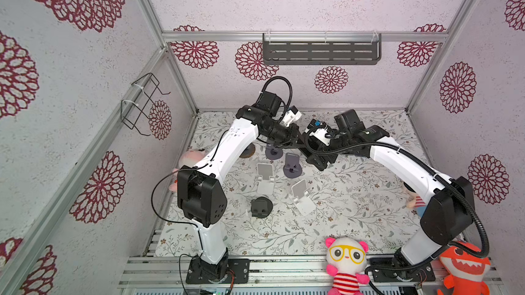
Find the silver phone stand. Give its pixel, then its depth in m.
(265, 172), 0.914 m
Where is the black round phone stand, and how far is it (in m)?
(262, 208), 0.848 m
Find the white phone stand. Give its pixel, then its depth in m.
(302, 199), 0.901 m
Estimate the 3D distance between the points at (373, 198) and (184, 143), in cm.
93.4
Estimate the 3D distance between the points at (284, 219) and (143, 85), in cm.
70.7
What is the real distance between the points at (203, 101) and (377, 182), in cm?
96.8
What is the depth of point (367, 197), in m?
0.928
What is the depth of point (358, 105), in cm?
127.2
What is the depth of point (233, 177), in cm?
98.0
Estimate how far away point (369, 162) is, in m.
1.038
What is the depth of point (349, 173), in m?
1.000
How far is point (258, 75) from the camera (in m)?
1.118
